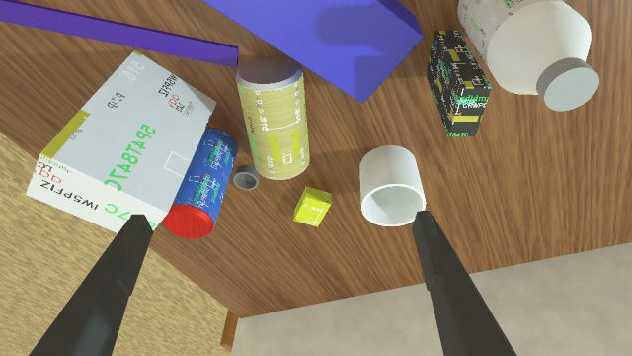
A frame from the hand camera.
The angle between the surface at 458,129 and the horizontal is 0 deg.
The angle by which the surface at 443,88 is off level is 90 deg.
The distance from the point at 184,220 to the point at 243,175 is 15 centimetres.
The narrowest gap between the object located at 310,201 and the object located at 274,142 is 7 centimetres.
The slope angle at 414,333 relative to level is 90 deg.
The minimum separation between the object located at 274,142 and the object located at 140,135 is 4 centimetres.
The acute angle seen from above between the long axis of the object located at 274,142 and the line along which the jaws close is 87 deg.
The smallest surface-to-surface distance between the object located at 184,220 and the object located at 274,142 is 3 centimetres.
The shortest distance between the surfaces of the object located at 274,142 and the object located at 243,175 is 4 centimetres.
